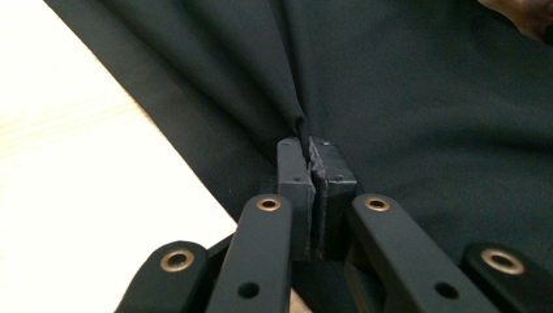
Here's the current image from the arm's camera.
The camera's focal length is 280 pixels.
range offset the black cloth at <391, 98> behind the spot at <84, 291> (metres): 0.056
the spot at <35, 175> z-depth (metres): 0.098
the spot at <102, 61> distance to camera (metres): 0.107
